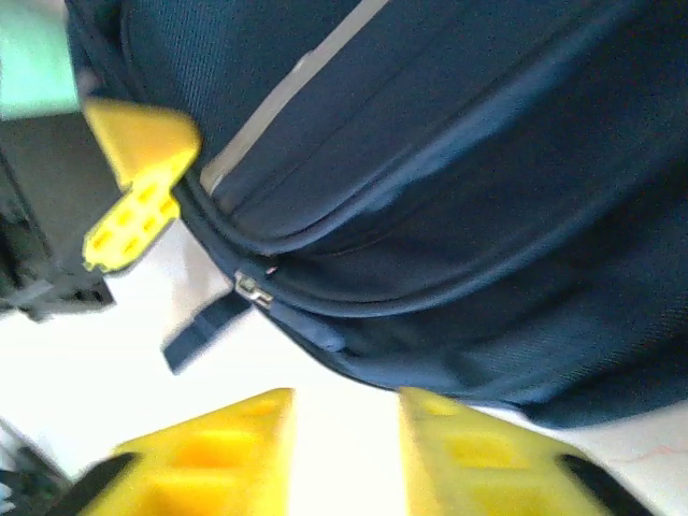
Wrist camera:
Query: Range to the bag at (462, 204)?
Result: The bag at (462, 204) sits 14.3 centimetres from the camera.
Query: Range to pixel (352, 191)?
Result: Pixel (352, 191) sits 14.4 centimetres from the camera.
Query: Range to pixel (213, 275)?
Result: Pixel (213, 275) sits 31.6 centimetres from the camera.
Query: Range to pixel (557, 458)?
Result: Pixel (557, 458) sits 6.2 centimetres from the camera.
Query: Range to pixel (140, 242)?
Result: Pixel (140, 242) sits 18.3 centimetres from the camera.
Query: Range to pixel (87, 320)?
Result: Pixel (87, 320) sits 40.0 centimetres from the camera.
